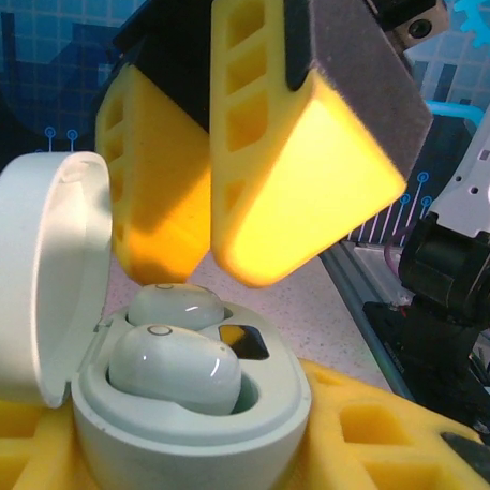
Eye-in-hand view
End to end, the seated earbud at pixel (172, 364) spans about 20 millimeters.
